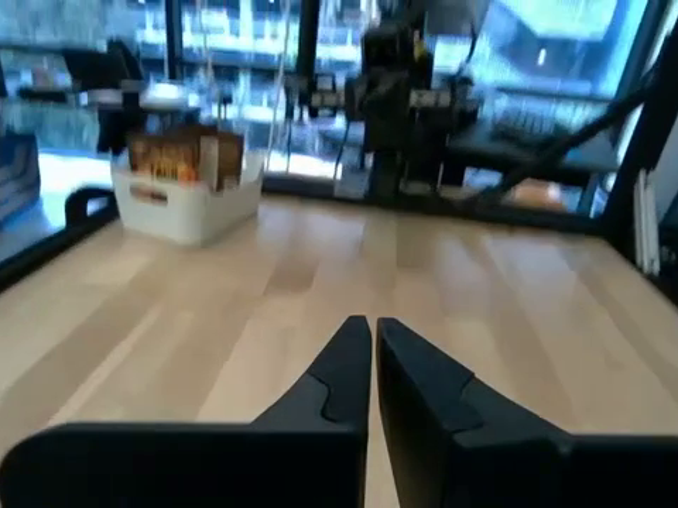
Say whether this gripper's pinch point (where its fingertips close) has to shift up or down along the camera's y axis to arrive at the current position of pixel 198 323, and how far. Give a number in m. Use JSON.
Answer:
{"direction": "down", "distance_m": 0.045}

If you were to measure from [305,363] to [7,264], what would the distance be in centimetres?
32.6

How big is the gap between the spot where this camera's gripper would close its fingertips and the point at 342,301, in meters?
0.38

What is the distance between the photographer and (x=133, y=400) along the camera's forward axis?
0.32 meters

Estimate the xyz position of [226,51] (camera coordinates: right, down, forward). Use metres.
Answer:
(-0.800, -1.442, 3.219)

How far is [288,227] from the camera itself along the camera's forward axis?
25.39 inches

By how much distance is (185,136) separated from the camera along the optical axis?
0.56m

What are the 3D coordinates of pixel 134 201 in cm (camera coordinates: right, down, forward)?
(-25.2, -6.5, 55.1)

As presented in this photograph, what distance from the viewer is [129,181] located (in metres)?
0.54

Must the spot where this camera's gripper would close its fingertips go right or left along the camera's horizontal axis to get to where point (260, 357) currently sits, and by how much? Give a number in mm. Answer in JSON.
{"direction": "left", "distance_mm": 72}

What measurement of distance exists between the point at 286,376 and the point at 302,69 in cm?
93.8

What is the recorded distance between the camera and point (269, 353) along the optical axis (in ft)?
1.28

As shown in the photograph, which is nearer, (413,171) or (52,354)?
(52,354)

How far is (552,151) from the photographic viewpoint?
695 mm

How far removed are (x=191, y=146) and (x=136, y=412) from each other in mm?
349

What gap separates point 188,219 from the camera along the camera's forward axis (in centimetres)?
55.2

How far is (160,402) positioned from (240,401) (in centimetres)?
5.8

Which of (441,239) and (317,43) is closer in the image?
(441,239)

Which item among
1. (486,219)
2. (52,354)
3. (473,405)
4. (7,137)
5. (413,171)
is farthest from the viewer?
(7,137)

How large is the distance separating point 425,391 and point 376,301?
1.392 feet

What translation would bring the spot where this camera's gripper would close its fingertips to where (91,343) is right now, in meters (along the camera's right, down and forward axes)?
(-0.214, 0.056, 0.264)

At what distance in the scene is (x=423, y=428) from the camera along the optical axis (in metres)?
0.07

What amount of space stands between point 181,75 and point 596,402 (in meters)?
3.50

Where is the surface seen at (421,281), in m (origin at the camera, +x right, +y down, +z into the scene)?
(0.096, 0.032, 0.543)

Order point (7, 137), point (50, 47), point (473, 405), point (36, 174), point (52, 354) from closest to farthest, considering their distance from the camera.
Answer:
point (473, 405), point (52, 354), point (7, 137), point (36, 174), point (50, 47)

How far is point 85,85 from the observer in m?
2.15
